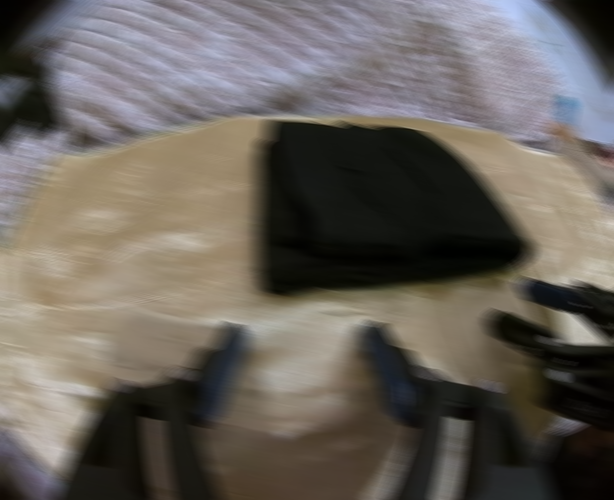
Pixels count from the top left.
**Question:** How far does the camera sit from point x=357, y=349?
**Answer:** Approx. 11.2 centimetres

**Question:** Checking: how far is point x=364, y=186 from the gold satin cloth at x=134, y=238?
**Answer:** Approx. 19.1 centimetres

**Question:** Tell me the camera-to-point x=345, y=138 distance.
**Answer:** Approx. 20.0 centimetres

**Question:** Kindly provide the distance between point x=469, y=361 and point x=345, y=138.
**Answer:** Approx. 20.7 centimetres

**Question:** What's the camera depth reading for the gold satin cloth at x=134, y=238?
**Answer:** Approx. 16.5 centimetres

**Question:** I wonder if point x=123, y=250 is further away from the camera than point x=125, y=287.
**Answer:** Yep

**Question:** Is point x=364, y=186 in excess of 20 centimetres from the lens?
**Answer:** Nope

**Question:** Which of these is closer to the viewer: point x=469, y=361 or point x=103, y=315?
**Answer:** Point x=469, y=361

